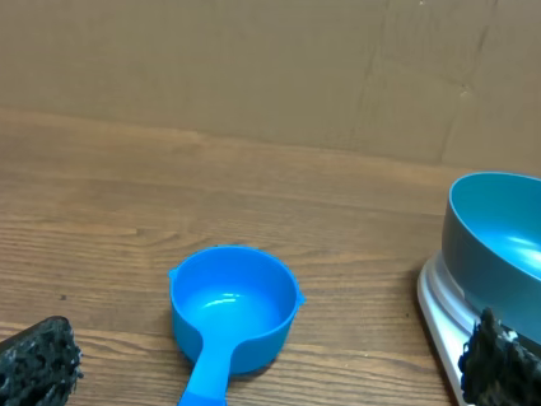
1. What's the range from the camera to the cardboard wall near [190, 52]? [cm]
56.1 cm
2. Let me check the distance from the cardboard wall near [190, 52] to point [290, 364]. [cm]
43.5 cm
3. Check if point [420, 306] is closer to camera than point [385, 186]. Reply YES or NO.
YES
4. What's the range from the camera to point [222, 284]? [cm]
31.9 cm
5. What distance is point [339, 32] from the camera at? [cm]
54.7 cm
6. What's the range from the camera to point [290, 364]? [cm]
29.1 cm
